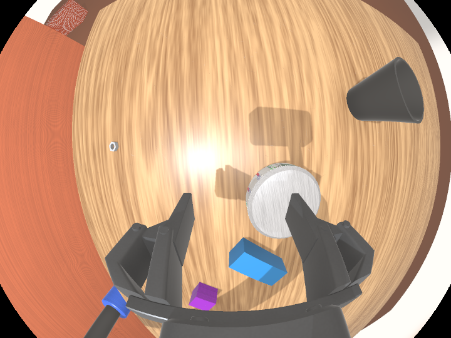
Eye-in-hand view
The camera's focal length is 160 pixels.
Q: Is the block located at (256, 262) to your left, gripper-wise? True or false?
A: false
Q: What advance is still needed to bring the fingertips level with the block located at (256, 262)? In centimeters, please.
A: roughly 2.3 centimeters
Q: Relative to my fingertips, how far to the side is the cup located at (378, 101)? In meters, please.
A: 0.154 meters right
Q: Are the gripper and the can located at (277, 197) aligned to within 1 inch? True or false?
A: false
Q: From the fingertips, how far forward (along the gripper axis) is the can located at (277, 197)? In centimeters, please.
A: roughly 4.5 centimeters
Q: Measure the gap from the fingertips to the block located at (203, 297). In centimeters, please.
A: roughly 19.8 centimeters
